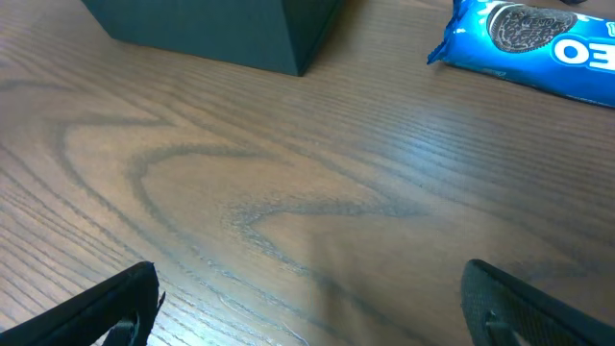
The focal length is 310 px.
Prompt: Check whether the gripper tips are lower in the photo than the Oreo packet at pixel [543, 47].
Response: yes

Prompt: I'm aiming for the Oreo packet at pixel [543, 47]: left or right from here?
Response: right

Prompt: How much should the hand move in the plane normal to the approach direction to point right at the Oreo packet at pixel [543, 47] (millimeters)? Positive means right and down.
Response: 142, -62

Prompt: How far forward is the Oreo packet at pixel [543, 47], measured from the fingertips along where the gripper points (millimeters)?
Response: 128

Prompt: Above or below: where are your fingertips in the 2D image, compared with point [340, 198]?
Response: below

